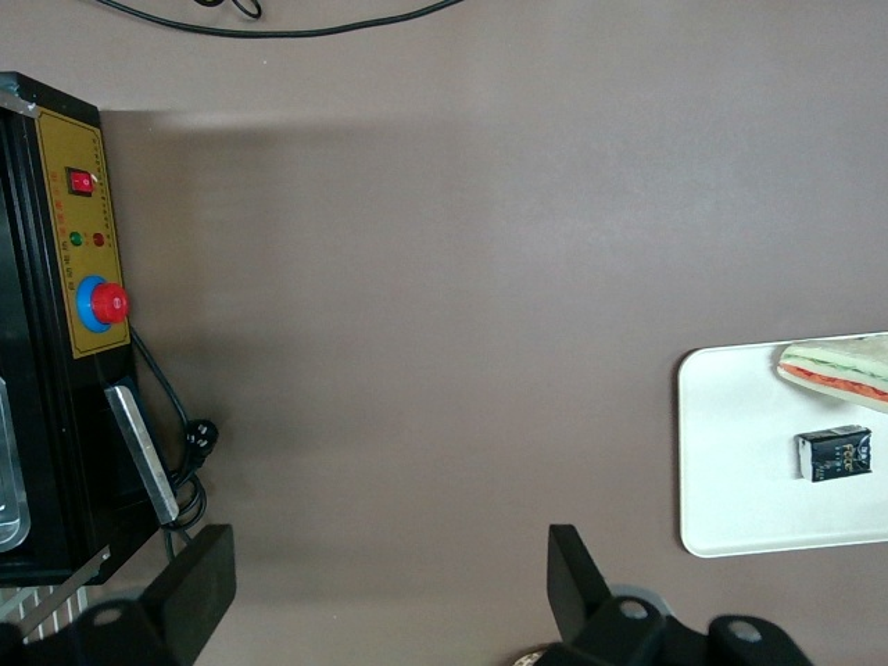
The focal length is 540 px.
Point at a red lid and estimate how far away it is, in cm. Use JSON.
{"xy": [108, 304], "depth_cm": 47.9}
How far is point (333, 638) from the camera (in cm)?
63.2
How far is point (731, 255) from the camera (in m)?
0.58
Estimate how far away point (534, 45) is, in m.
0.54
